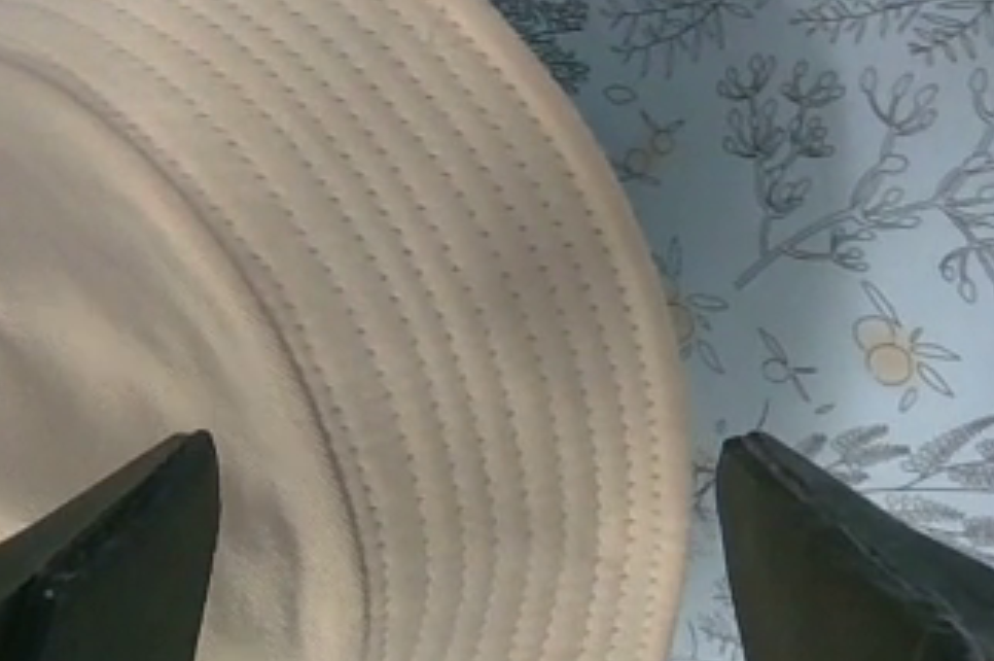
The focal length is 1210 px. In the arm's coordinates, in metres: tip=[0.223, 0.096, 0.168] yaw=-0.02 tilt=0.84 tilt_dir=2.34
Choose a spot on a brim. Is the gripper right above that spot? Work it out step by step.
Brim: pixel (390, 171)
Going straight down, the gripper lands at: (923, 199)
Gap right in the picture ~ -0.047 m
Gap up in the picture ~ 0.021 m
Picture right, in the arm's axes = (cos(yaw), sin(yaw)) = (cos(-0.02), sin(-0.02)) = (1.000, -0.020)
Picture up, in the arm's axes = (-sin(yaw), cos(yaw)) = (0.020, 1.000)
Move = gap right * picture right + gap up * picture up = -0.047 * (1.000, -0.020) + 0.021 * (0.020, 1.000) = (-0.047, 0.022) m
Goal = tip + move = (0.223, 0.096) + (-0.047, 0.022) = (0.176, 0.118) m
Length of the move = sqrt((-0.047)**2 + 0.022**2) = 0.052 m
Lined up (within 0.02 m)? 0.052 >= 0.02, so no
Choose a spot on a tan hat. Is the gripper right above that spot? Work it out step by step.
Tan hat: pixel (177, 149)
Going straight down, the gripper lands at: (923, 199)
Gap right in the picture ~ -0.074 m
Gap up in the picture ~ 0.025 m
Picture right, in the arm's axes = (cos(yaw), sin(yaw)) = (cos(-0.02), sin(-0.02)) = (1.000, -0.020)
Picture up, in the arm's axes = (-sin(yaw), cos(yaw)) = (0.020, 1.000)
Move = gap right * picture right + gap up * picture up = -0.074 * (1.000, -0.020) + 0.025 * (0.020, 1.000) = (-0.073, 0.026) m
Goal = tip + move = (0.223, 0.096) + (-0.073, 0.026) = (0.150, 0.122) m
Length of the move = sqrt((-0.073)**2 + 0.026**2) = 0.077 m
Lined up (within 0.02 m)? 0.077 >= 0.02, so no
